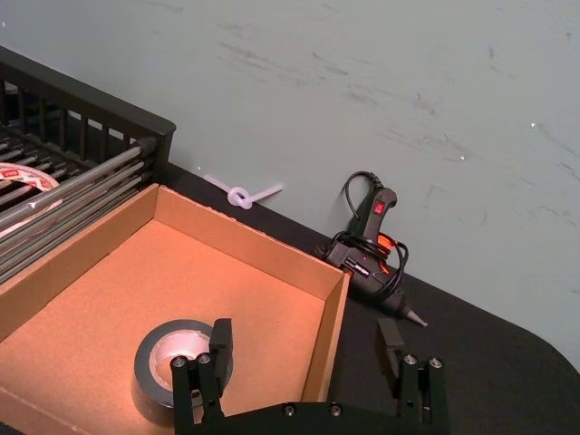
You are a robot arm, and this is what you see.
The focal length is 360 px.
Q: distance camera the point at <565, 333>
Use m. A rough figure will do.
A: Close to 0.40 m.
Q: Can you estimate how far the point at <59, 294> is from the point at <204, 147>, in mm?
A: Close to 227 mm.
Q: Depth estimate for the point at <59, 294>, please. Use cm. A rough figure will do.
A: The camera is 25 cm from the point at <59, 294>.
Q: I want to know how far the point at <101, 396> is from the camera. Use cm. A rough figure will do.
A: Roughly 21 cm.
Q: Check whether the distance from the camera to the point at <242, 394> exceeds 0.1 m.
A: Yes
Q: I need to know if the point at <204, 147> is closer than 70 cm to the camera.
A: Yes
